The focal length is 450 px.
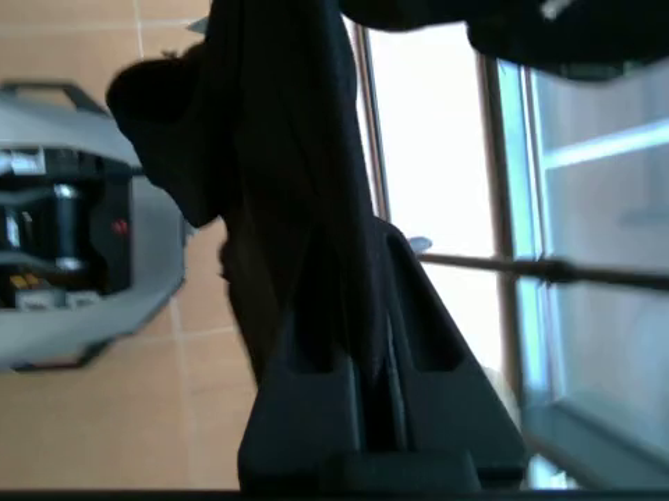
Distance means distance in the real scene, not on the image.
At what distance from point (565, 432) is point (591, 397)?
0.164m

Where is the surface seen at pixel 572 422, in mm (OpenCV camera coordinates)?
(661, 481, 1267)

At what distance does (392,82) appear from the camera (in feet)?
4.097

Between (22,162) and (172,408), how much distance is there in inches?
28.27

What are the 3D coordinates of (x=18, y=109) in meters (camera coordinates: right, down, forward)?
(-0.643, -0.288, 0.881)

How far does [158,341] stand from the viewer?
119.3 cm

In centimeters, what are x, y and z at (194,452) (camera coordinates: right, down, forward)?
(-39.0, 56.2, 122.4)

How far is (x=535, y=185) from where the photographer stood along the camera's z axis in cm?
135.0

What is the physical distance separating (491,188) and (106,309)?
3.486 feet

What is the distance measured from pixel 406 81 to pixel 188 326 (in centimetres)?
90.5

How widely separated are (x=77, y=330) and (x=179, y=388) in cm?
38.7

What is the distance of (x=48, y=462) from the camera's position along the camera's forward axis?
114.6cm

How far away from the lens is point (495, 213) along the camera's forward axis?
1.333 m

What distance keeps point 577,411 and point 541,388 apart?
11.4 cm

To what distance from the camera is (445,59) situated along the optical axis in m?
1.277

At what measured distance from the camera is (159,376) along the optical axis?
1198mm

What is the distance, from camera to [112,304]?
3.023 feet

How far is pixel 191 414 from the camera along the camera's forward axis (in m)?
1.219
